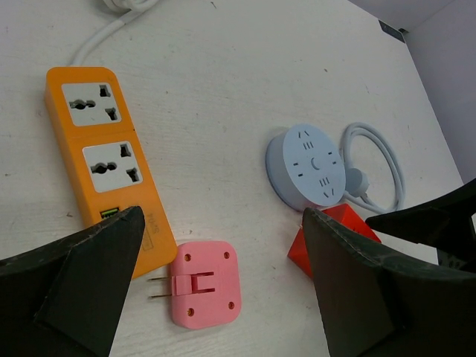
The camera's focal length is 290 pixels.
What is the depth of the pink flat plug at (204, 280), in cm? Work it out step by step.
Physical size ≈ 6.4 cm
Edges: (204, 241), (204, 327)
Size in pixels = 327 - 241 = 86 px
Distance from the camera = focal length × physical size / size in pixels = 290 × 6.4 / 86 = 21.6 cm
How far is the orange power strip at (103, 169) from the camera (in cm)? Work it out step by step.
Physical size ≈ 5.4 cm
Edges: (70, 181), (144, 155)
Size in pixels = √((144 - 70)² + (181 - 155)²) = 78 px
Distance from the camera = focal length × physical size / size in pixels = 290 × 5.4 / 78 = 20.1 cm
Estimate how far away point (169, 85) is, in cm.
29.1
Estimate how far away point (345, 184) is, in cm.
34.8
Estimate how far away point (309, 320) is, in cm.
29.3
